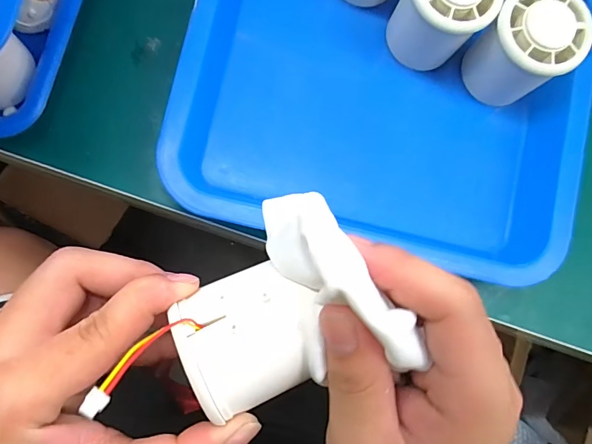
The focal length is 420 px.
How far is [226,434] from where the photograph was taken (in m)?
0.151

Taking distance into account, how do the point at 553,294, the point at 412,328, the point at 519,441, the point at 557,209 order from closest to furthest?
the point at 412,328, the point at 557,209, the point at 553,294, the point at 519,441

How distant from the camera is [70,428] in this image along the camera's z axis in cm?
14.3

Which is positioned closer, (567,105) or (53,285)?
(53,285)

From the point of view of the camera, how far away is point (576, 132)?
0.285 metres

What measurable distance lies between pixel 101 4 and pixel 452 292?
300 mm

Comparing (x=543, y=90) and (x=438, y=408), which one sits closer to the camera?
(x=438, y=408)

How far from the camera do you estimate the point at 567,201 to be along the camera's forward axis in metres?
0.279

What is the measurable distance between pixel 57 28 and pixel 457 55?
269 mm

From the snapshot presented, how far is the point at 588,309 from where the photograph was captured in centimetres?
30.9

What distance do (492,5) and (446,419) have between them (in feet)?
0.791

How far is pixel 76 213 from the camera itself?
0.644 m

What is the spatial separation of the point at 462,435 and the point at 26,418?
14.3cm

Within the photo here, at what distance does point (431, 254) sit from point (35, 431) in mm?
234

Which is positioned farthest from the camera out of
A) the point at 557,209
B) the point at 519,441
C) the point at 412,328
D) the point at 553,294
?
the point at 519,441

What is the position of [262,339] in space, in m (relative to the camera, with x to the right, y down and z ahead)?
(-0.013, 0.043, 0.152)

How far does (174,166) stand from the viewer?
0.828 ft

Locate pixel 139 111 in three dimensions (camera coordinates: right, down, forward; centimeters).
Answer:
(-11.0, -7.7, 29.3)

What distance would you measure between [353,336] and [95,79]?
25.7 cm

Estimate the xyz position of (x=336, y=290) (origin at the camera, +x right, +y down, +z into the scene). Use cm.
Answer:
(1.2, 2.1, 12.9)

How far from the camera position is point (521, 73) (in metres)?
0.272

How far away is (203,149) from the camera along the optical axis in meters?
0.278

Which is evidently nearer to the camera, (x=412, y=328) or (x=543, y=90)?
(x=412, y=328)
